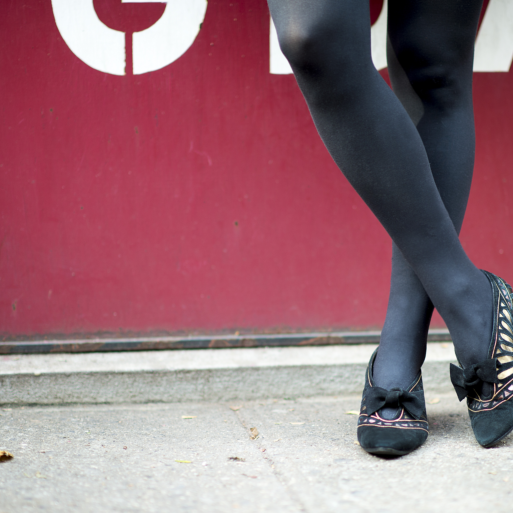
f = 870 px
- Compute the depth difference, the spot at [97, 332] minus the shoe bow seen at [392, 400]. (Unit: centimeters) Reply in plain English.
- Behind the shoe bow seen at [392, 400], at a greater camera distance, sits the spot at [97, 332], by 30 cm.
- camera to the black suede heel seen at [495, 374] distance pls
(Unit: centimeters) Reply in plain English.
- Relative to the camera, the black suede heel seen at [495, 374] sits at a depth of 104 cm.
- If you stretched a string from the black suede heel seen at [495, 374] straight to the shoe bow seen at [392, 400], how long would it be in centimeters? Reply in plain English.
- As the crow flies, the black suede heel seen at [495, 374] to the shoe bow seen at [392, 400] is 13 cm.
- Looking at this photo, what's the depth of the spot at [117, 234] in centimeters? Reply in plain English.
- The depth at the spot at [117, 234] is 132 cm.
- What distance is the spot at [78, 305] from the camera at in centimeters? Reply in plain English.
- The estimated depth of the spot at [78, 305] from the camera is 132 cm.
